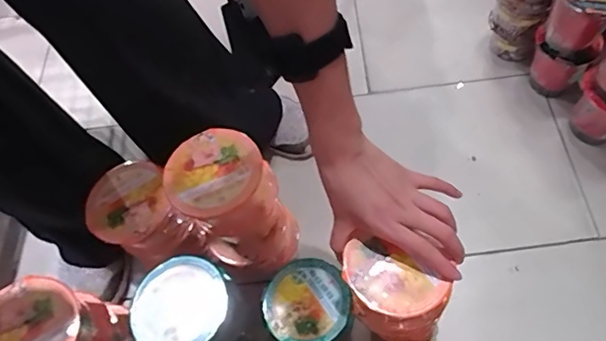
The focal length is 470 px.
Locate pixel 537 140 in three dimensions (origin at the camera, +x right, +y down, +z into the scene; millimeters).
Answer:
(386, -49, 738)

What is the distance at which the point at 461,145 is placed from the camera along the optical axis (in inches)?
29.77

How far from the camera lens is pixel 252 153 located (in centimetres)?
50.6

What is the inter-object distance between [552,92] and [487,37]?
0.151 meters

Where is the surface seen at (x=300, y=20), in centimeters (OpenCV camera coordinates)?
(-0.1, -9.9, 30.9)

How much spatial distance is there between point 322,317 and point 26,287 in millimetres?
289

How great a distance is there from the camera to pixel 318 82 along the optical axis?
347mm

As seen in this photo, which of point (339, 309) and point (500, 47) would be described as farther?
point (500, 47)

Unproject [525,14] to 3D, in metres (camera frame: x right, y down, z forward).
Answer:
(0.360, -0.252, 0.718)

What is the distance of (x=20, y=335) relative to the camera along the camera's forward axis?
0.459 meters

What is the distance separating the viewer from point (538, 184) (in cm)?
69.9

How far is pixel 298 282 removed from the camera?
22.39 inches

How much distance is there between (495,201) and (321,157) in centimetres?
43.4

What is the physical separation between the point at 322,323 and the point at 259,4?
367 millimetres

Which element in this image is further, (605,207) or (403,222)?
(605,207)

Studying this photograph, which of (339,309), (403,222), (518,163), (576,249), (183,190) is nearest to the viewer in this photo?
(403,222)

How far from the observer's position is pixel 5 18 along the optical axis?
3.511ft

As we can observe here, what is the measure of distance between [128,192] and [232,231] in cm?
13.5

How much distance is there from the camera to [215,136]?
0.517 meters

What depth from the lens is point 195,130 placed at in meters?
0.523

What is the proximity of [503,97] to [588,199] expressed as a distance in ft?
0.721

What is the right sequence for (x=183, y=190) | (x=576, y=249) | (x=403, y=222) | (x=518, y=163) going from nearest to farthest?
(x=403, y=222) → (x=183, y=190) → (x=576, y=249) → (x=518, y=163)

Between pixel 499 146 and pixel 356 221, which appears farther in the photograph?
pixel 499 146
